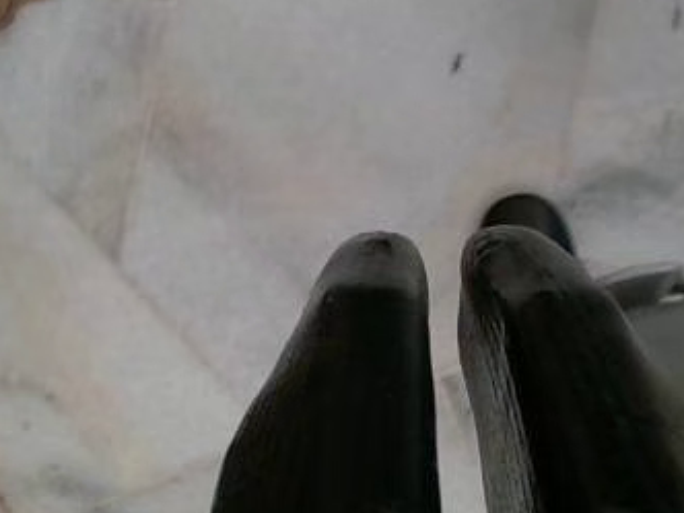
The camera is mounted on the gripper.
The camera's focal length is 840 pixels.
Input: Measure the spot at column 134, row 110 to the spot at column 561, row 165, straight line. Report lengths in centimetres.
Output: 34.3
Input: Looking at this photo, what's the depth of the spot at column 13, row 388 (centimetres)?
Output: 72.8
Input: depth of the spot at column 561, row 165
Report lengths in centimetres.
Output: 61.9
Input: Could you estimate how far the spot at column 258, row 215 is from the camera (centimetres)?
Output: 66.7
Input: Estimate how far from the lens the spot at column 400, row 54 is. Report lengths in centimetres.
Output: 63.4
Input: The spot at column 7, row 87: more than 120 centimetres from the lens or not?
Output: no
